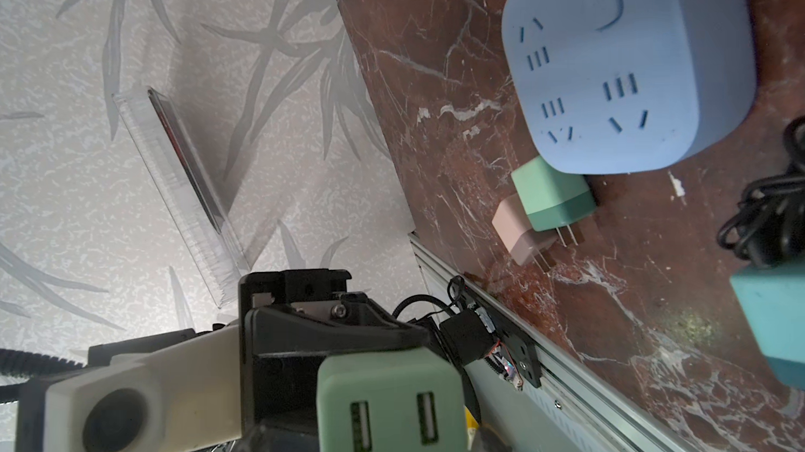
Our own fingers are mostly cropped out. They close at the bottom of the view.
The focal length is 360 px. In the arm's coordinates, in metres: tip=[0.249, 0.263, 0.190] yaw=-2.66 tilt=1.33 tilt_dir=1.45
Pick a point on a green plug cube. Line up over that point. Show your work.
Green plug cube: at (389, 398)
Going straight down, the gripper lands at: (359, 444)
Error right in the image ~ -0.006 m (as if seen from straight overhead; perspective puts the point's pixel right of the landing spot)
Error up in the image ~ -0.001 m
Image right, in the arm's axes = (cos(yaw), sin(yaw)) = (cos(-2.66), sin(-2.66)) = (-0.886, -0.463)
Image up, in the arm's axes = (-sin(yaw), cos(yaw)) = (0.463, -0.886)
Move = error right * image right + error up * image up = -0.006 * (-0.886, -0.463) + (-0.001) * (0.463, -0.886) = (0.005, 0.004) m
New position = tip + move = (0.249, 0.263) + (0.005, 0.004) = (0.254, 0.267) m
Distance to move = sqrt(0.005**2 + 0.004**2) = 0.006 m
Lined up to begin with (within 0.02 m)? 0.006 < 0.02, so yes
